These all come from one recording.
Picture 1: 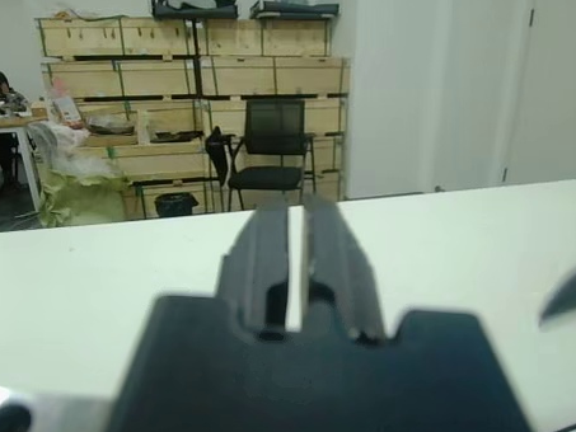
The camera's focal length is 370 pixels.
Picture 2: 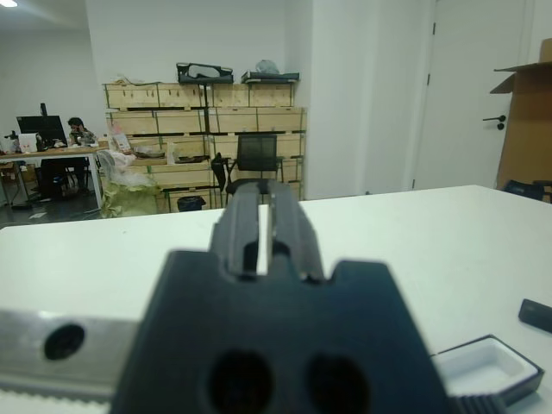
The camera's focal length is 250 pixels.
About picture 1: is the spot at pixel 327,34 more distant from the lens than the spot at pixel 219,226 yes
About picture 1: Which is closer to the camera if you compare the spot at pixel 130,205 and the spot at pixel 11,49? spot at pixel 130,205
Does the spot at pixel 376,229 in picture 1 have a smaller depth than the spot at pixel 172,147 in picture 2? yes
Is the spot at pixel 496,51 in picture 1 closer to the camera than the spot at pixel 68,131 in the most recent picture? yes
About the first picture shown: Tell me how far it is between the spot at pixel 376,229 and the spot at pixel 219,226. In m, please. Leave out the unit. 0.25
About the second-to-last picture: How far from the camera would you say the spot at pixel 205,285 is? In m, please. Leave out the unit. 0.43
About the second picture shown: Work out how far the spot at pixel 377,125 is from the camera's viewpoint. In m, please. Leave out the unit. 2.80
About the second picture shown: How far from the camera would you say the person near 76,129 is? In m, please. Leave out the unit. 3.14
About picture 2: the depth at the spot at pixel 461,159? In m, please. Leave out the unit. 2.30
